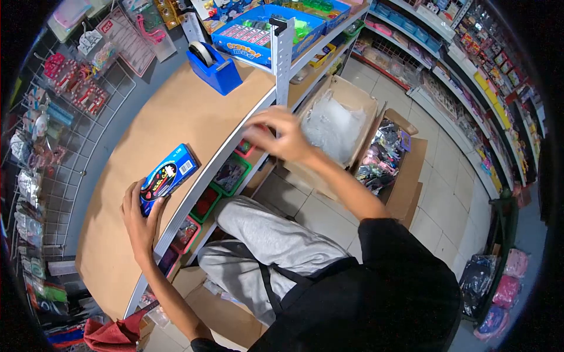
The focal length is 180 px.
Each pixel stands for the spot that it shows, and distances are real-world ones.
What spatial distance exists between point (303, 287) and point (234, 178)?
0.399m

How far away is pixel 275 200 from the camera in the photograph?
1097 millimetres

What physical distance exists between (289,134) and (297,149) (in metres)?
0.030

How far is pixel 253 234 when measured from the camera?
48.3 cm

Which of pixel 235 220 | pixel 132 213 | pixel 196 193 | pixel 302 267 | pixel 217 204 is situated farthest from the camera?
pixel 217 204

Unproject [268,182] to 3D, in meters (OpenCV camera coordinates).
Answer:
(-0.050, 0.022, 1.105)

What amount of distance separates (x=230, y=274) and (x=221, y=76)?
1.859 ft

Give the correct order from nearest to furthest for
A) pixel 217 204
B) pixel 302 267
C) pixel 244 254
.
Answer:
pixel 302 267
pixel 217 204
pixel 244 254

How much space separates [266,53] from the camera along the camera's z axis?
0.338 meters

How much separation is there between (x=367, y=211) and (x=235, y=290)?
0.455 metres

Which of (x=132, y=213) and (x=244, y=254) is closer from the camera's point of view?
(x=132, y=213)

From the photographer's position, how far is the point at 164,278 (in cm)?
28.6

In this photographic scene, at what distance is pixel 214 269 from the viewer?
0.551 metres

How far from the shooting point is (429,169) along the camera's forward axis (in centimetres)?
110.8

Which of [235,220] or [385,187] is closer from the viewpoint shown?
[235,220]

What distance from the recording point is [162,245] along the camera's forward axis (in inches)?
12.77

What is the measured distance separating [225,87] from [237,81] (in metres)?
0.032

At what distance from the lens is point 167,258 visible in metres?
0.506

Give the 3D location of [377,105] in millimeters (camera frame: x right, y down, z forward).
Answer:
(405, -296, 596)

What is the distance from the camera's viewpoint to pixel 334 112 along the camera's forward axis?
697mm

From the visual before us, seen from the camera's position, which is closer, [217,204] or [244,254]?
[217,204]

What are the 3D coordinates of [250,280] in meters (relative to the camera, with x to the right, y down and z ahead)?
(-0.079, 0.313, 0.491)

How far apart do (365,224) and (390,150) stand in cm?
51.2
